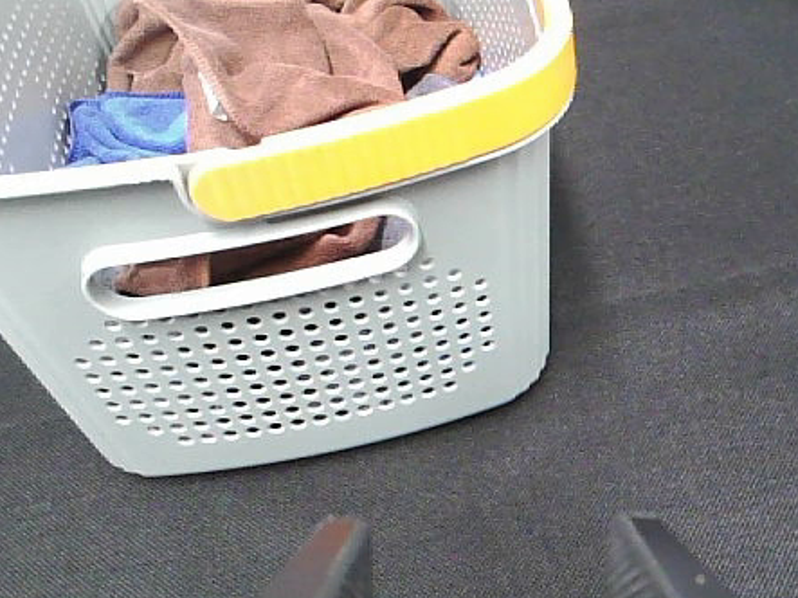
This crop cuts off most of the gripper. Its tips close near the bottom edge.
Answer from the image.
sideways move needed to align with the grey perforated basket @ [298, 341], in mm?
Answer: Just about 72 millimeters to the left.
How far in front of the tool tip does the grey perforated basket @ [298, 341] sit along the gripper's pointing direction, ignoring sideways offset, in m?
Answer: 0.238 meters or so.
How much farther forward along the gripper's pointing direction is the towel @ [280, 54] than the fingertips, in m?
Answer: About 0.432 meters along the axis.
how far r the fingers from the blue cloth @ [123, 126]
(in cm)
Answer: Estimated at 44.7 centimeters.
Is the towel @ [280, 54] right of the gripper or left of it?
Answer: Looks like left.
